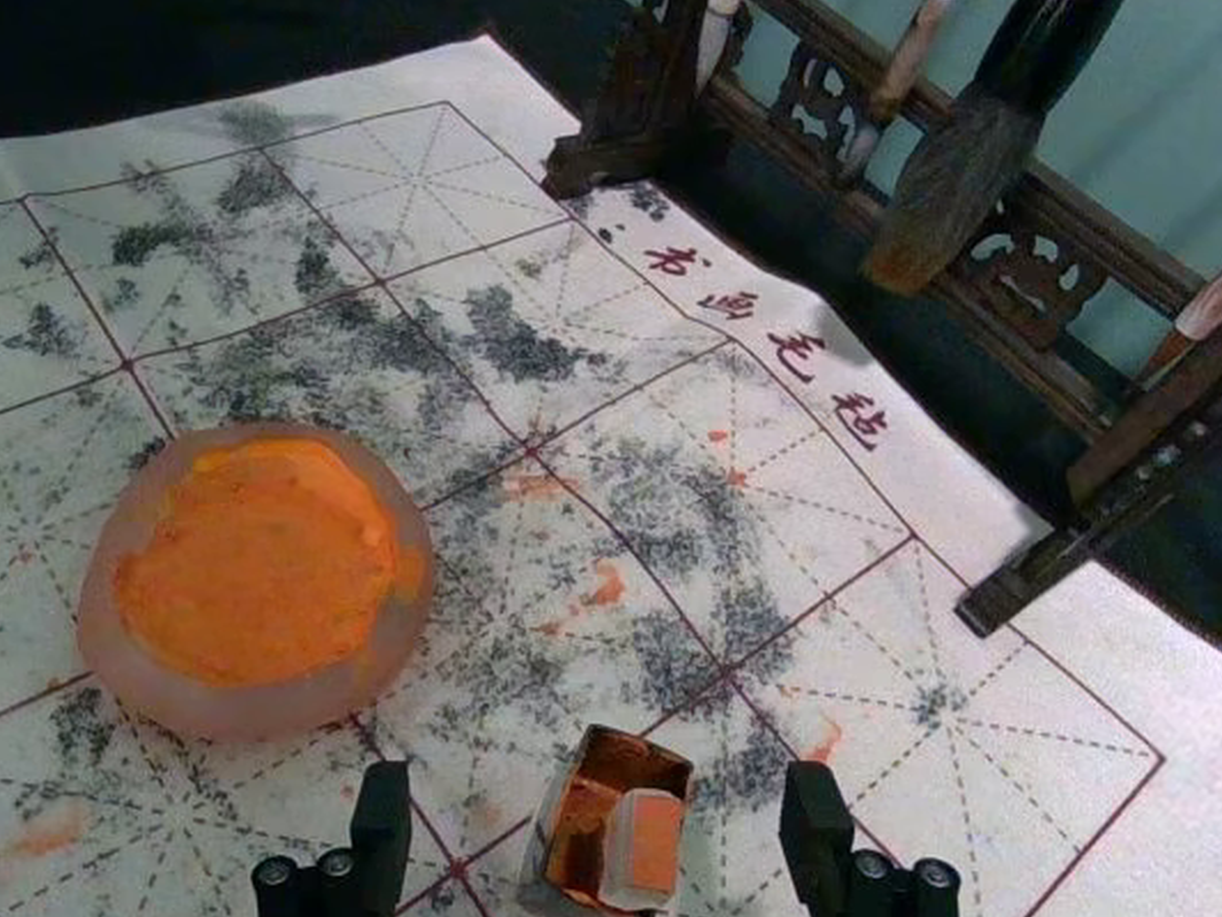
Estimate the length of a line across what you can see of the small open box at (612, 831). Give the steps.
Actual span: about 3.9 cm
Endpoints: (590, 909), (640, 736)
Apparent span = sqrt((640 - 590)^2 + (909 - 736)^2) = 180 px
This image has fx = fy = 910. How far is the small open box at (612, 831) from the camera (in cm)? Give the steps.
Distance from the camera = focal length * actual span / apparent span = 910 * 3.9 / 180 = 19.7 cm
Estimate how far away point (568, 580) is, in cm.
28.1
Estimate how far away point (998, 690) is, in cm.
28.6
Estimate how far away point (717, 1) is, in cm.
33.9
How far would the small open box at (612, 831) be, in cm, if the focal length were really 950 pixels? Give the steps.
Distance from the camera = focal length * actual span / apparent span = 950 * 3.9 / 180 = 20.6 cm
